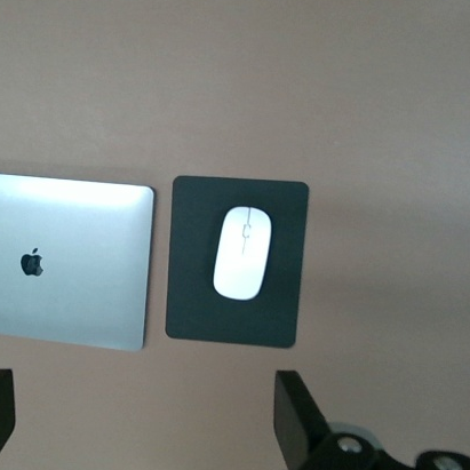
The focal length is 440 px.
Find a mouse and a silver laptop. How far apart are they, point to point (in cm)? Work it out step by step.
Mouse: at (243, 252), depth: about 53.3 cm
Silver laptop: at (34, 257), depth: about 57.0 cm
Offset across the image: about 26.2 cm
Depth offset = 57.0 - 53.3 = 3.7 cm
Straight-line distance = sqrt(offset across the image^2 + depth offset^2) = sqrt(26.2^2 + 3.7^2) = 26.5 cm
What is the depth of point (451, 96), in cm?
50.0
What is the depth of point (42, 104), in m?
0.551
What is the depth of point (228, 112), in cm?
52.9
